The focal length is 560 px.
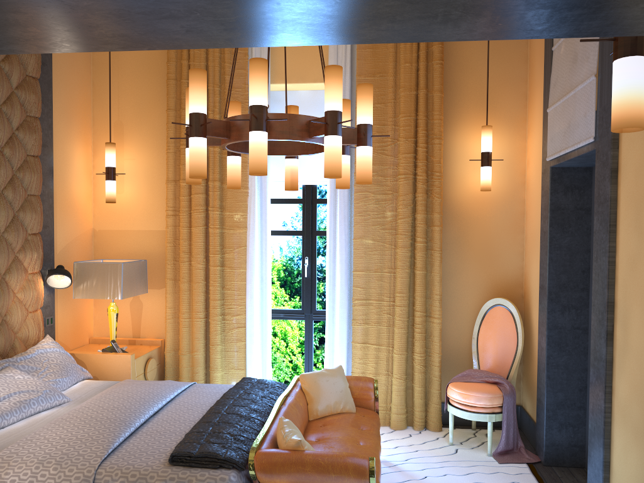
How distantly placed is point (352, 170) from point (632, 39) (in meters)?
3.38

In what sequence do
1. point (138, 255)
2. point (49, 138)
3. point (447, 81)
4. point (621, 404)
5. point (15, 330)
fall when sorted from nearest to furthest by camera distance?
1. point (621, 404)
2. point (15, 330)
3. point (49, 138)
4. point (447, 81)
5. point (138, 255)

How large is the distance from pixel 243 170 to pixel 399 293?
5.66 feet

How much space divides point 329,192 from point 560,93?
1.98 metres

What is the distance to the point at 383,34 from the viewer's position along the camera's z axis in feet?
3.93

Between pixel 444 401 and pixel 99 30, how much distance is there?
441 cm

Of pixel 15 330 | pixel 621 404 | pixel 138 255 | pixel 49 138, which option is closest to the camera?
pixel 621 404

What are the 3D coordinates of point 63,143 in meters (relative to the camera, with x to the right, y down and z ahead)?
(-2.18, -0.93, 4.72)

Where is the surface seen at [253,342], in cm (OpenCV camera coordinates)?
(-60, 78, 491)

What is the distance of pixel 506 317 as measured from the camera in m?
4.60

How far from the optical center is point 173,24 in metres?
1.15

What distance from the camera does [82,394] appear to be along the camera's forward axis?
3918mm

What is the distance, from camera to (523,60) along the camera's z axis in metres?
4.73

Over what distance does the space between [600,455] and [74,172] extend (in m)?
4.50

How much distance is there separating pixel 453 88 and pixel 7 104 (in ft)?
11.4

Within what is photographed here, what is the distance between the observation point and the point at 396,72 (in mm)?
4702

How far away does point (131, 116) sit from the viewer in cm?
513

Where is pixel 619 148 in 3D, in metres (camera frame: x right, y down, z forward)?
(1.54, -0.55, 2.90)

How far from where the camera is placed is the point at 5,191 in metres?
3.88

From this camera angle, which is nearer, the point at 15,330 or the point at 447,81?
the point at 15,330

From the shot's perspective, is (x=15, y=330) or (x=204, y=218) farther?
(x=204, y=218)

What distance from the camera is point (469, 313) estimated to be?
15.9ft

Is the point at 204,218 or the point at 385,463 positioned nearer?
the point at 385,463
